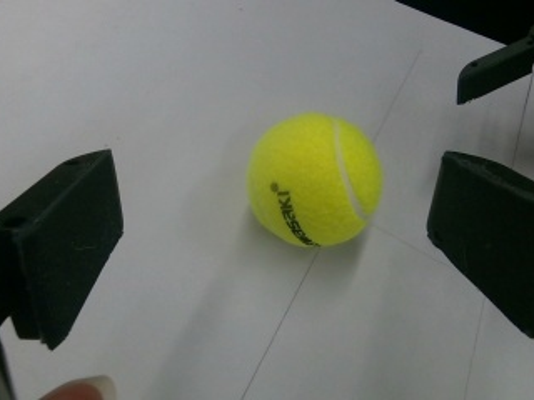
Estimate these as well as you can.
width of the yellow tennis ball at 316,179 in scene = 6.1 cm
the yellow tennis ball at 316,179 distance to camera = 15.2 cm
